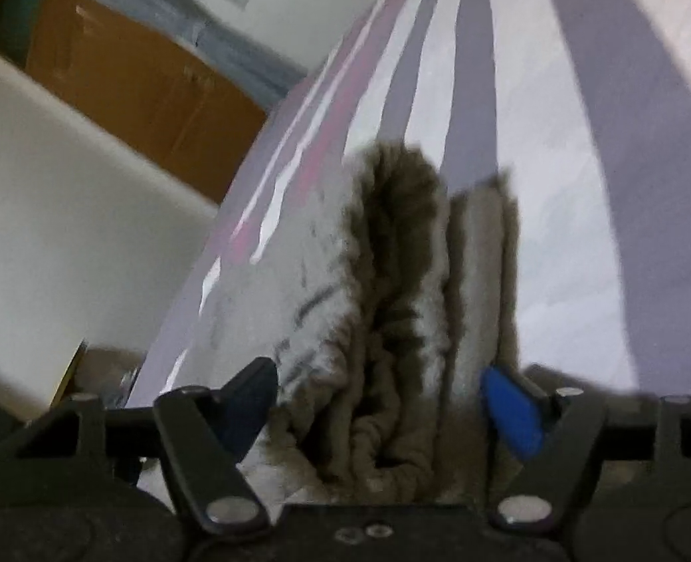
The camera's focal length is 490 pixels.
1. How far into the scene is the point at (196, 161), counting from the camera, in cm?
252 cm.
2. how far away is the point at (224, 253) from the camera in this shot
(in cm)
83 cm.
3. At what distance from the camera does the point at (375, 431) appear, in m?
0.14 m.
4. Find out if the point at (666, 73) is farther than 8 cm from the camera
Yes.
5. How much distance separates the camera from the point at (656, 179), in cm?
14 cm.
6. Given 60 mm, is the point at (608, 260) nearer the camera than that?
No.
